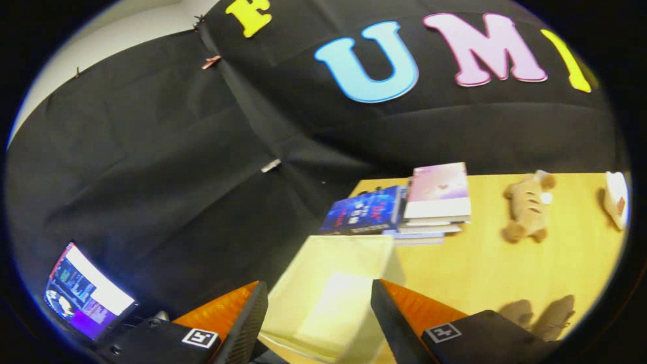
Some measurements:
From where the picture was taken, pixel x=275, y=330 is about 344 millimeters away.
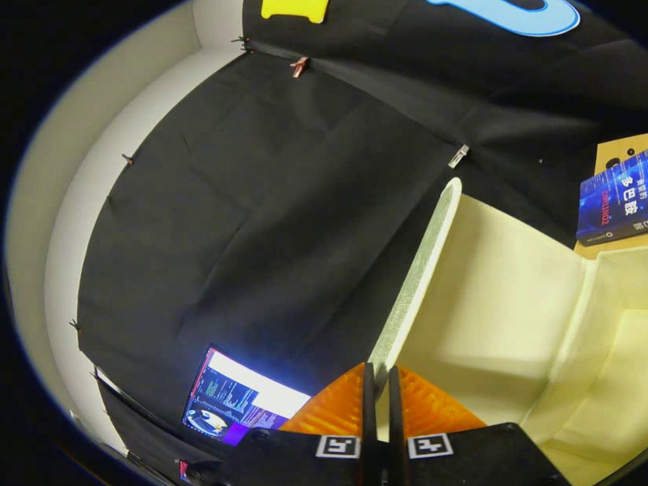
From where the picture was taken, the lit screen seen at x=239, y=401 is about 613 millimeters away.
